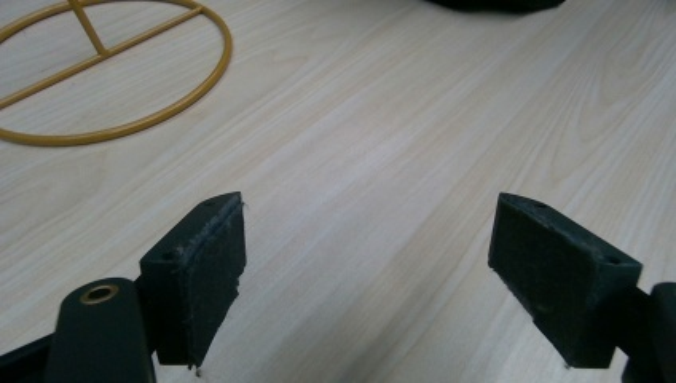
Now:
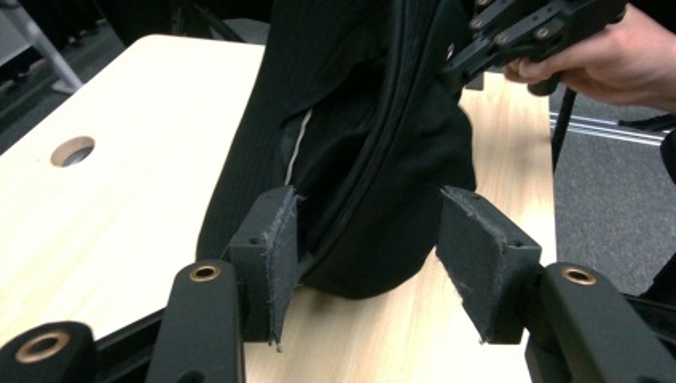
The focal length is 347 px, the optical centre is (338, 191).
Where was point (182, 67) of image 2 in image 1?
out of view
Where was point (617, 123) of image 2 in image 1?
out of view
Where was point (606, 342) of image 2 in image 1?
on the gripper
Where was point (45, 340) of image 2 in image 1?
on the gripper
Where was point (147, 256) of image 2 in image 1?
out of view
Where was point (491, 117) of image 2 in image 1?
out of view
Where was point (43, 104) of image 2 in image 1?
out of view
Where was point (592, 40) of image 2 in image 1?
out of view
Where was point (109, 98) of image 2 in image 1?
out of view
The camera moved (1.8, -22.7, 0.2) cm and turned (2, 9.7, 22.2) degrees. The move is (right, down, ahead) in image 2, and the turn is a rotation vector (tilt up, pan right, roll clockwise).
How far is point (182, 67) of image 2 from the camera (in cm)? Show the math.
In image 1: out of view, so can't triangulate
Depth by eye ~ 48.8 cm
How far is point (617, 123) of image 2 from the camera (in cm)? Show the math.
In image 1: out of view, so can't triangulate
Depth by eye ~ 133.7 cm
